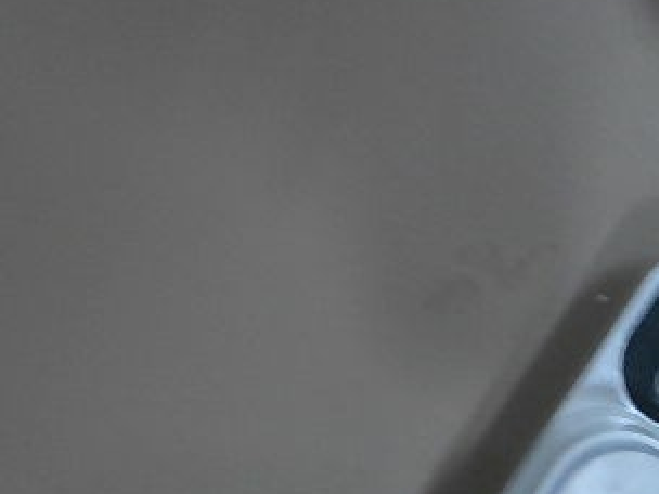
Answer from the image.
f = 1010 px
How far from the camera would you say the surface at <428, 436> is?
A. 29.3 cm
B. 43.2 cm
A

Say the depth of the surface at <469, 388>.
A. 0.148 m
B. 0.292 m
B

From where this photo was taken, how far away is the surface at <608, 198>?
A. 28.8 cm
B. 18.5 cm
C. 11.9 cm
A

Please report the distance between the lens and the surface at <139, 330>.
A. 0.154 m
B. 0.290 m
B

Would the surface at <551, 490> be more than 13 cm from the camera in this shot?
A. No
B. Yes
B

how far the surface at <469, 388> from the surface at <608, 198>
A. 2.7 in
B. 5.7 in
A

